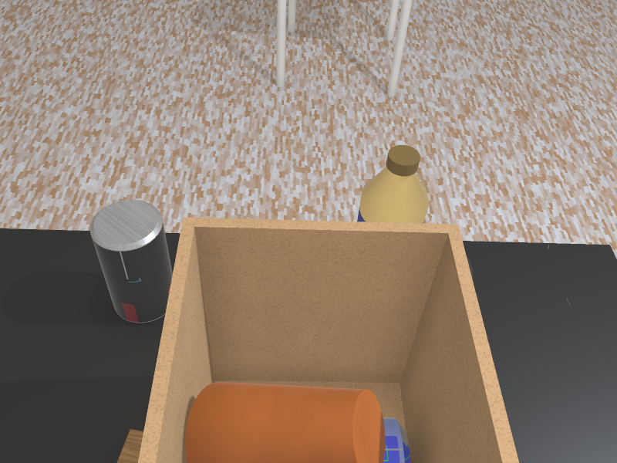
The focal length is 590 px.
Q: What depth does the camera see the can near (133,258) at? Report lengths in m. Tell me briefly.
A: Roughly 0.547 m from the viewpoint.
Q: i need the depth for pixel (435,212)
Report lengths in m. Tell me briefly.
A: Its depth is about 1.650 m.
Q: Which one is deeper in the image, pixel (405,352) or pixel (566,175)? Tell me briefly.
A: Pixel (566,175) is further.
